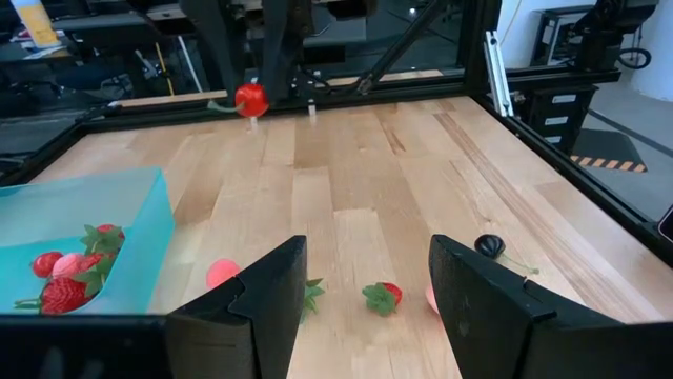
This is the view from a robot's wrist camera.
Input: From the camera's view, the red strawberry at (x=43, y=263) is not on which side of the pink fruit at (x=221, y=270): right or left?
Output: right
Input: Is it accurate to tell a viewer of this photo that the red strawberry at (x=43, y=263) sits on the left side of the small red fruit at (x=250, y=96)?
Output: yes
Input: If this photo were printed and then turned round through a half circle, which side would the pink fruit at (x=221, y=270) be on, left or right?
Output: right
